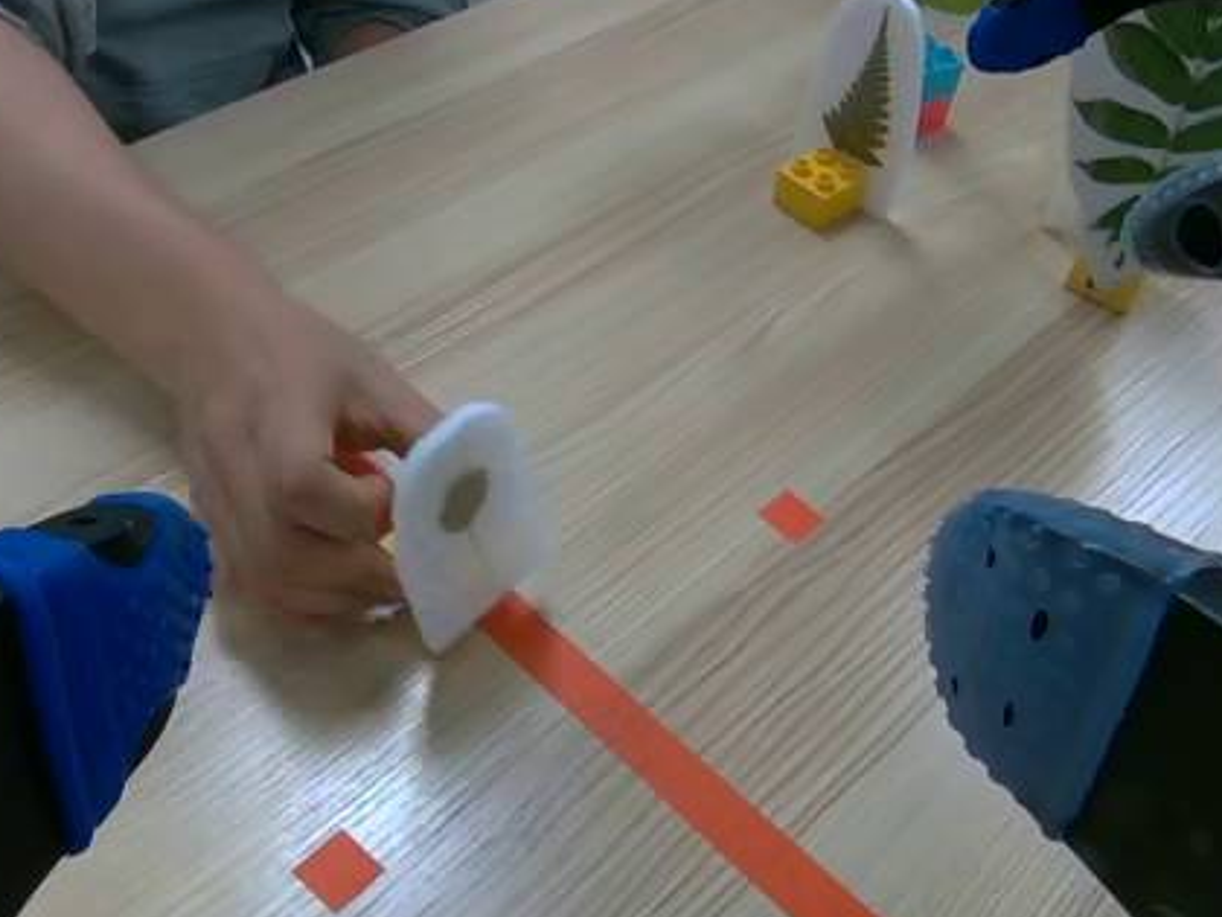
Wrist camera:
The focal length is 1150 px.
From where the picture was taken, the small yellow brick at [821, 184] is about 0.560 m away.
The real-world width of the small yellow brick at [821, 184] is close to 0.042 m.
